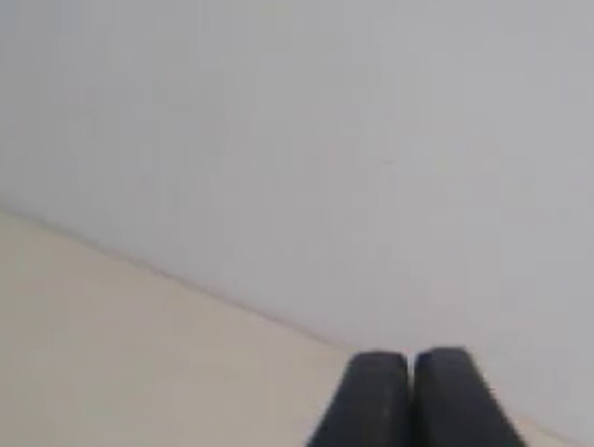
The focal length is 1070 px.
[INFO] lens-to-point (237, 74) distance: 75.0 centimetres
[INFO] line length point (326, 363) to point (237, 74): 22.5 centimetres
[INFO] true distance point (40, 189) to point (289, 289): 22.2 centimetres
